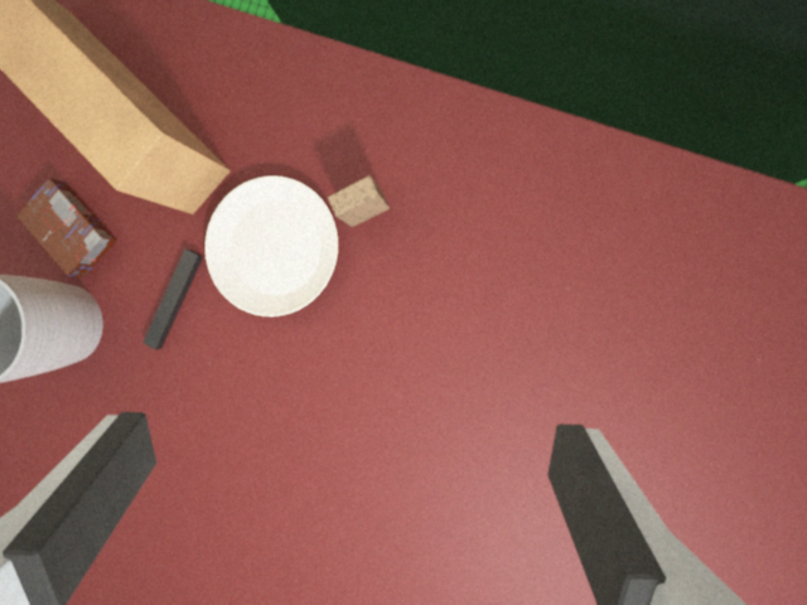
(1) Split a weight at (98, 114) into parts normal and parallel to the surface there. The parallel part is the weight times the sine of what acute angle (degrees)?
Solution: 0°.
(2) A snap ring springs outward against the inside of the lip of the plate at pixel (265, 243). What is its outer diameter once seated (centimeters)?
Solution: 13.0 cm.
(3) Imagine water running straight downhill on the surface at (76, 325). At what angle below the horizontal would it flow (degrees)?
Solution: 85°.
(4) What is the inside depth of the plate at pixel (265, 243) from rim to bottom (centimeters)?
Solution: 1.3 cm.
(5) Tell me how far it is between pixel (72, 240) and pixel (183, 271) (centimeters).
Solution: 12.0 cm.
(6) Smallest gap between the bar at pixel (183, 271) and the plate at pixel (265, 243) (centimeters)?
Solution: 1.4 cm.
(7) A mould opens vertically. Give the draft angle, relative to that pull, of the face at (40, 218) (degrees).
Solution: 90°.
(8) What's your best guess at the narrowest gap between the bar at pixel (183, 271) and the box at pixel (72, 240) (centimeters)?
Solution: 8.0 cm.
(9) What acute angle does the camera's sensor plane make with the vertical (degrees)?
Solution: 83°.
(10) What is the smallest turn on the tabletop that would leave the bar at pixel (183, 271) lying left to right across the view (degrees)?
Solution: 63°.
